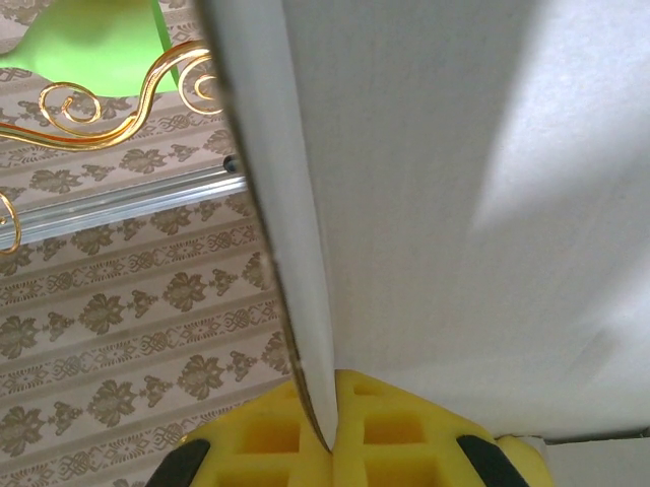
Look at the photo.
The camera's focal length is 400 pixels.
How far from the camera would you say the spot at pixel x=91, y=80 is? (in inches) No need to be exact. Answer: Maybe 12 in.
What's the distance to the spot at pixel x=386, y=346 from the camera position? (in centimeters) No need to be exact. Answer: I'd say 11 cm.
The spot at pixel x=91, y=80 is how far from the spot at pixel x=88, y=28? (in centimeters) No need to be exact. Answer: Approximately 4 cm.
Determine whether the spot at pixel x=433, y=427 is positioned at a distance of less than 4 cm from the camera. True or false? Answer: False.
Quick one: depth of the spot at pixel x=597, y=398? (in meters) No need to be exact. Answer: That's 0.15 m.
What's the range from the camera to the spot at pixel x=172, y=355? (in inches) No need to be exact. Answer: Approximately 25 in.
